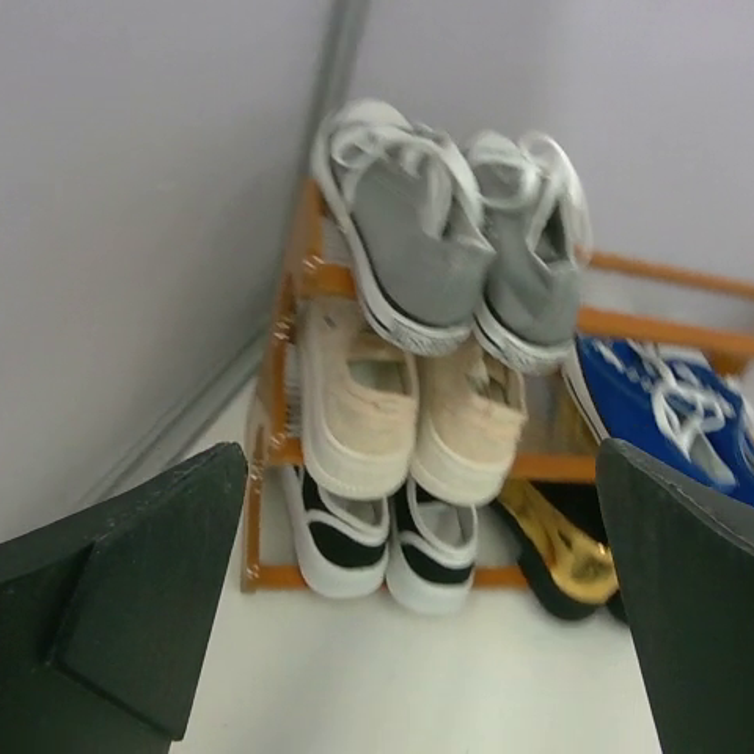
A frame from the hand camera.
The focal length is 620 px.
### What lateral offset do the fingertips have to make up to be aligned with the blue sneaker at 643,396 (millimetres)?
Around 198 millimeters right.

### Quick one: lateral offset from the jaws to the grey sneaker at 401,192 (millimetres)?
I'd say 12 millimeters left.

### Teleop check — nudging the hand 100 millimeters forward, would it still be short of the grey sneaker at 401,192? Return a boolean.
true

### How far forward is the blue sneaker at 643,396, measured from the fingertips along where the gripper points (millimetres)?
257 millimeters forward.

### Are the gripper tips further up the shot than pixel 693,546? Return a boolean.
True.

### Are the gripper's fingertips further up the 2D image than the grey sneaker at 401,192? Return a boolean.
False.

